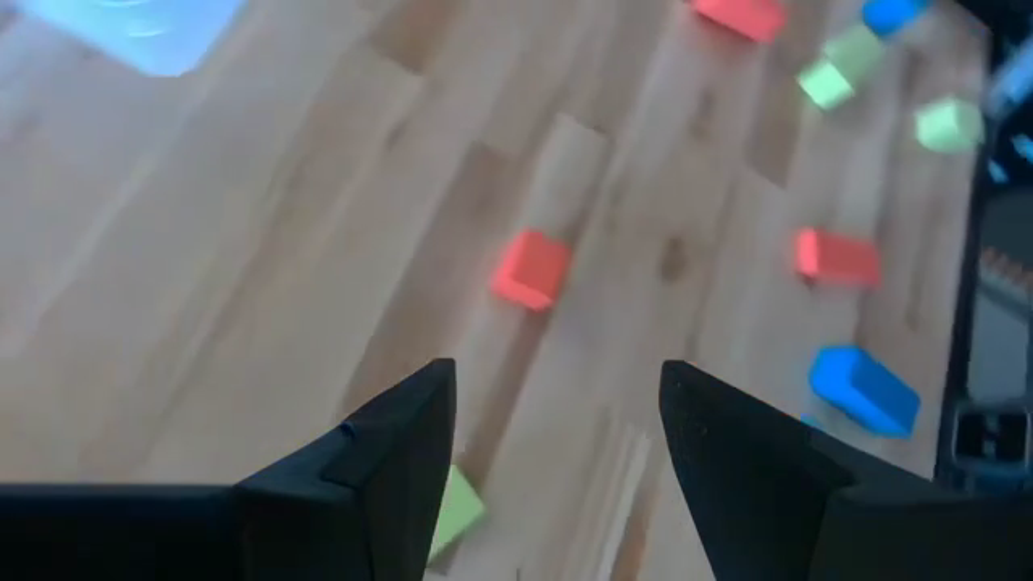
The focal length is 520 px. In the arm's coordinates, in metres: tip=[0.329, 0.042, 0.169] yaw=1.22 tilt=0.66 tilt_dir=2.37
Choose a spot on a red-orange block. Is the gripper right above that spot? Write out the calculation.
Red-orange block: pixel (536, 260)
Going straight down, the gripper lands at: (438, 412)
Offset right in the image ≈ 0.047 m
Offset up in the image ≈ 0.080 m
Image right, in the arm's axes = (cos(yaw), sin(yaw)) = (cos(1.22), sin(1.22)) = (0.344, 0.939)
Image up, in the arm's axes = (-sin(yaw), cos(yaw)) = (-0.939, 0.344)
Move = offset right × image right + offset up × image up = 0.047 × (0.344, 0.939) + 0.080 × (-0.939, 0.344) = (-0.059, 0.072) m
Target = tip + move = (0.329, 0.042) + (-0.059, 0.072) = (0.270, 0.114) m
Distance to move = √((-0.059)² + 0.072²) = 0.093 m
Lined up (within 0.02 m)? 0.093 ≥ 0.02, so no
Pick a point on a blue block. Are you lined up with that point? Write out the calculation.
Blue block: pixel (856, 384)
Going straight down, the gripper lands at: (438, 412)
Offset right in the image ≈ 0.267 m
Offset up in the image ≈ 0.017 m
Image right, in the arm's axes = (cos(yaw), sin(yaw)) = (cos(1.22), sin(1.22)) = (0.344, 0.939)
Image up, in the arm's axes = (-sin(yaw), cos(yaw)) = (-0.939, 0.344)
Move = offset right × image right + offset up × image up = 0.267 × (0.344, 0.939) + 0.017 × (-0.939, 0.344) = (0.076, 0.257) m
Target = tip + move = (0.329, 0.042) + (0.076, 0.257) = (0.405, 0.299) m
Distance to move = √(0.076² + 0.257²) = 0.268 m
Lined up (within 0.02 m)? 0.268 ≥ 0.02, so no
